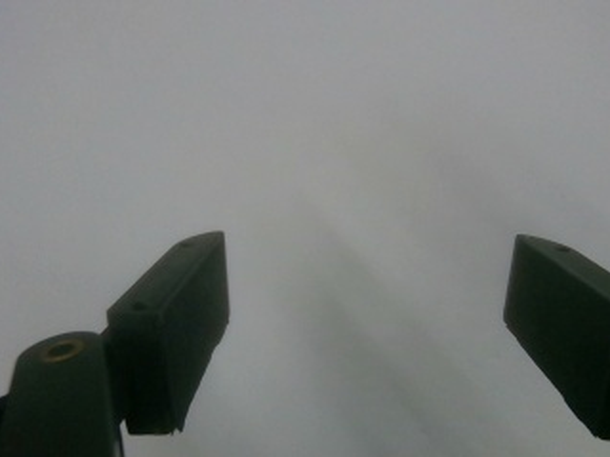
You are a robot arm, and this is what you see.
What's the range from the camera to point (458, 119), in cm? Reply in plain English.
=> The z-distance from the camera to point (458, 119) is 21.0cm.
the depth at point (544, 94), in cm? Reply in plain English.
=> Relative to the camera, point (544, 94) sits at a depth of 21.6cm.
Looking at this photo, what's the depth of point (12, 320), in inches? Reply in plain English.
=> Point (12, 320) is at a depth of 6.8in.
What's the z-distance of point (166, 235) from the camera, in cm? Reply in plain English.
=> From the viewpoint of this photo, point (166, 235) is 18.7cm away.
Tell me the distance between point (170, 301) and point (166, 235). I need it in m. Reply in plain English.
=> The direct distance between point (170, 301) and point (166, 235) works out to 0.121m.
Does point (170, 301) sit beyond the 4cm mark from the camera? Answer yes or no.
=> Yes.
